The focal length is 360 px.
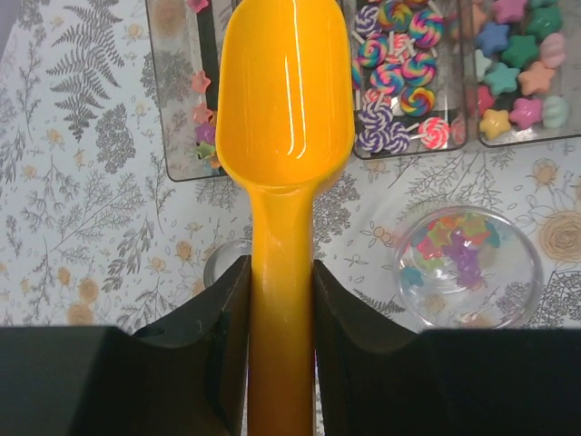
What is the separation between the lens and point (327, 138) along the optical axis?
0.134 meters

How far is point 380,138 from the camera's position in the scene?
30.2 cm

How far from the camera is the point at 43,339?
0.109 feet

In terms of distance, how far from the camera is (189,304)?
0.093m

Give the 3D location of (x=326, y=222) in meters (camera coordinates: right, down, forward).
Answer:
(0.040, 0.001, 0.334)

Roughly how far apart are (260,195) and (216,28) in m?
0.280

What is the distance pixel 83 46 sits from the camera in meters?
0.384

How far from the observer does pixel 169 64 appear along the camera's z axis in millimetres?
358

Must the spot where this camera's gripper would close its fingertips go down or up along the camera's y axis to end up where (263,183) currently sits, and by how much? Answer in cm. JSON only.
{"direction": "up", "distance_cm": 3.2}

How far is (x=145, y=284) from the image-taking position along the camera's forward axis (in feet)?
1.307

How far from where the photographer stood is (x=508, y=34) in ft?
0.873

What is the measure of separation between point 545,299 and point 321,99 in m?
0.275

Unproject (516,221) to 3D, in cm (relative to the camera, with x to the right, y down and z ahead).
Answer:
(19.2, 0.0, 29.0)

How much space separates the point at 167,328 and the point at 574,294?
336 mm

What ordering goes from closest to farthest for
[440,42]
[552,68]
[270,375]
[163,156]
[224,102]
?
1. [270,375]
2. [224,102]
3. [552,68]
4. [440,42]
5. [163,156]

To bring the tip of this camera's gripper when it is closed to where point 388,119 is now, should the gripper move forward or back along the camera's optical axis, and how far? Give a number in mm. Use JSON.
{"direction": "forward", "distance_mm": 147}

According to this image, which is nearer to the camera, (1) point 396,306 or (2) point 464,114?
(2) point 464,114

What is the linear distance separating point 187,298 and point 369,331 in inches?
13.35

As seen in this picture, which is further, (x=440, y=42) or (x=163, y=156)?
(x=163, y=156)

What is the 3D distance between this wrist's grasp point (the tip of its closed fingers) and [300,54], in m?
0.089

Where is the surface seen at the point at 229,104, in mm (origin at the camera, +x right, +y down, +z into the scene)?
(-22, -47, 144)

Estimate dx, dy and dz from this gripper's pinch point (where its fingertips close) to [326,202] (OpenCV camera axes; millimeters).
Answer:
(41, -36, 182)

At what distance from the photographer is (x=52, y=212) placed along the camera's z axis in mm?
423

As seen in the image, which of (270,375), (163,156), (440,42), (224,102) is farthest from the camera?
(163,156)

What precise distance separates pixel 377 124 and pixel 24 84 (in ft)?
1.331

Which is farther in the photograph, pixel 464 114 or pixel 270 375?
pixel 464 114

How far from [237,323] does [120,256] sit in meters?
0.356
